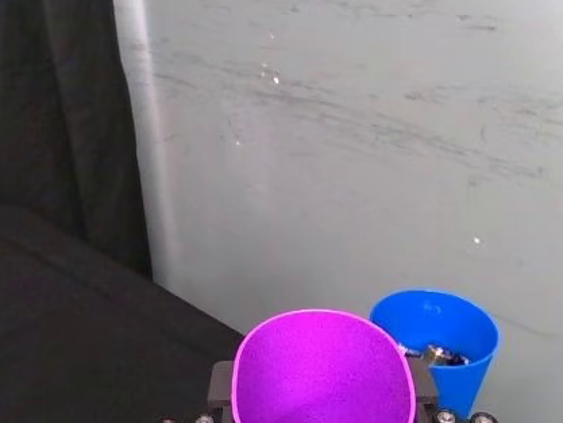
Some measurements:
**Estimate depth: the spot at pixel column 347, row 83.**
67.4 centimeters

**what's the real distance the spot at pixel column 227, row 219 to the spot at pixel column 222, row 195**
4.6 centimeters

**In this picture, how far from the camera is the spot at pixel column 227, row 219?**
94.8 centimeters

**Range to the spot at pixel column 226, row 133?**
87.2 centimeters

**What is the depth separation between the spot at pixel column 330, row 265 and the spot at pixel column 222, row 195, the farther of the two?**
12.9 centimeters

